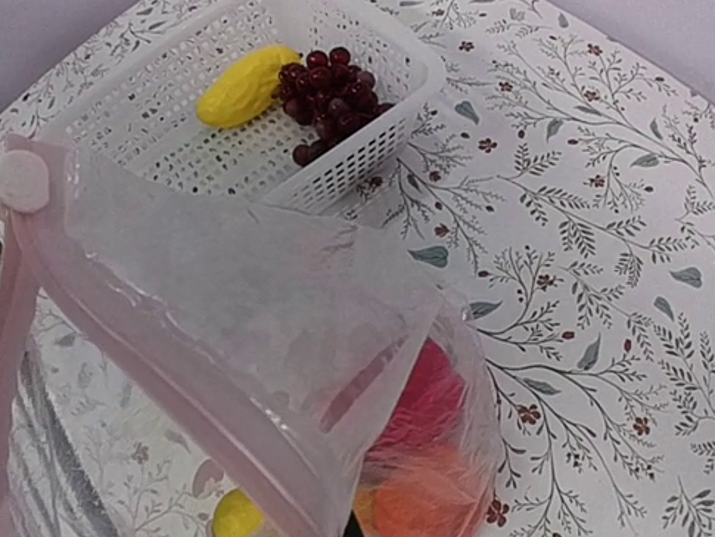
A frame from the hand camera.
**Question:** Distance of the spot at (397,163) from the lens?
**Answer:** 45.8 cm

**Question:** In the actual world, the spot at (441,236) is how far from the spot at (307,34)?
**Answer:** 26.9 cm

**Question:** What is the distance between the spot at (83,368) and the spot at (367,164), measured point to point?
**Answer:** 32.5 cm

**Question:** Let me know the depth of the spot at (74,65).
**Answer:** 64.7 cm

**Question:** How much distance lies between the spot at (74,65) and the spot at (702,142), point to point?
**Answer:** 83.7 cm

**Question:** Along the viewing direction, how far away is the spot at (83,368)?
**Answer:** 42.3 cm

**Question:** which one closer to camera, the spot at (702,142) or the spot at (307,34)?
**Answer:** the spot at (702,142)

